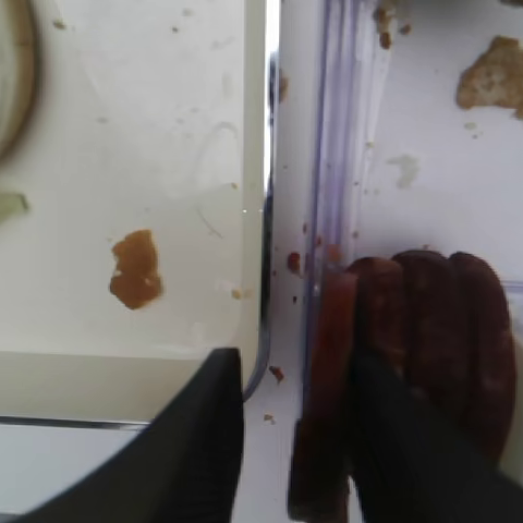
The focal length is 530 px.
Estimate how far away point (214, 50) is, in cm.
15.1
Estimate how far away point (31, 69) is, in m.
0.147
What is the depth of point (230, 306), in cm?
17.3
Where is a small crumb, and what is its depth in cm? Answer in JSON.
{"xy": [134, 268], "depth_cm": 17.0}
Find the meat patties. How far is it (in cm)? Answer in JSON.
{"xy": [327, 402], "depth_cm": 10.9}
